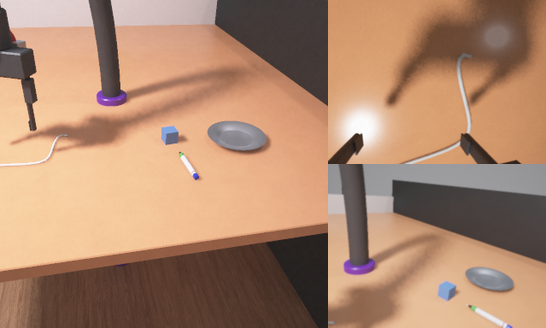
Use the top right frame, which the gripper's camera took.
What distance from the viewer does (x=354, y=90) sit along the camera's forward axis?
0.188m

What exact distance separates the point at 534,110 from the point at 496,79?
10.5 cm

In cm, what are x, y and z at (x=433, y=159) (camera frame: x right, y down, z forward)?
(-0.2, 11.7, 21.4)

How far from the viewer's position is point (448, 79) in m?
0.209

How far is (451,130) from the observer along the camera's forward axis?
0.706 feet

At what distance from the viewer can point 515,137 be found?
9.36 inches

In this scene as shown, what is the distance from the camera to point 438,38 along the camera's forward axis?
20.3cm

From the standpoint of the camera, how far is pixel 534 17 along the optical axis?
231mm

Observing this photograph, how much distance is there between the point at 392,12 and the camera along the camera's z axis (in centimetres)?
19.0

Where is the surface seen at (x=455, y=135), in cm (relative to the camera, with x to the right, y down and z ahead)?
(2.9, 7.7, 21.7)

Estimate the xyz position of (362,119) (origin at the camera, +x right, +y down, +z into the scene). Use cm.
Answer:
(-10.3, 5.2, 19.2)

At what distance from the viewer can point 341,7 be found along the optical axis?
6.91 inches

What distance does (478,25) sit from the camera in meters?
0.212
